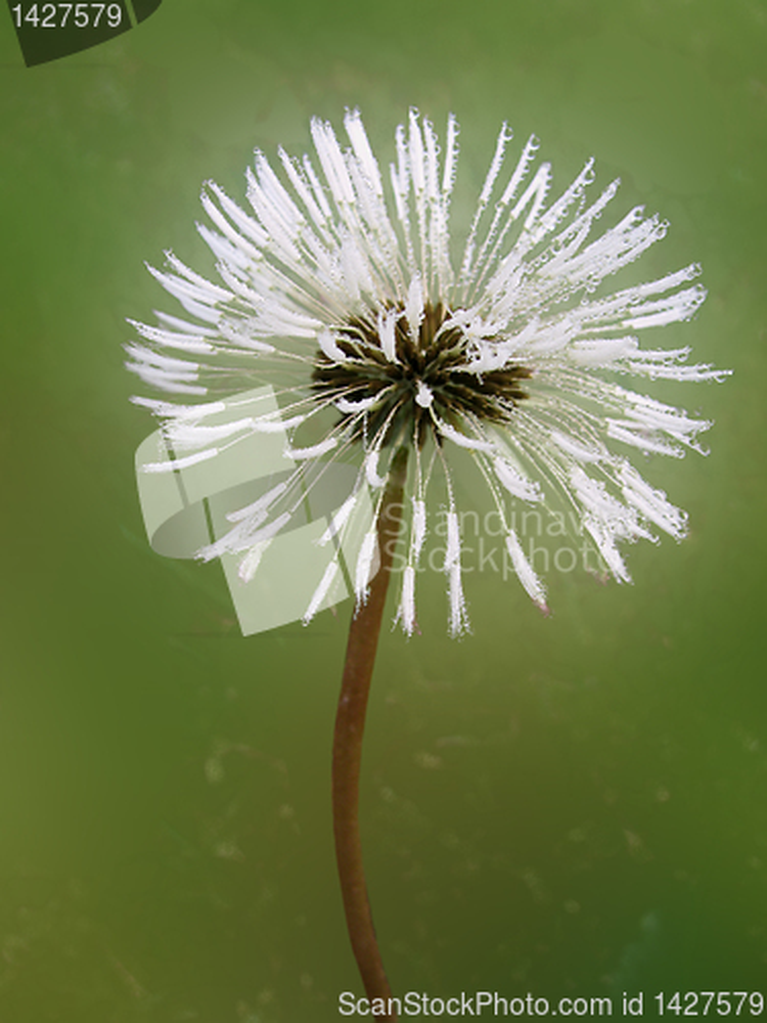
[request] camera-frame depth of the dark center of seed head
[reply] 8.1cm.
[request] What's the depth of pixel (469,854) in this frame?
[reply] 9.9cm.
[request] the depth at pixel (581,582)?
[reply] 10.1cm.
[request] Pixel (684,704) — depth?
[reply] 10.1cm.
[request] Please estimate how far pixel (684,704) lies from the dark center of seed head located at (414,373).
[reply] 3.9cm.
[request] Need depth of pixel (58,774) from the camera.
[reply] 9.8cm.
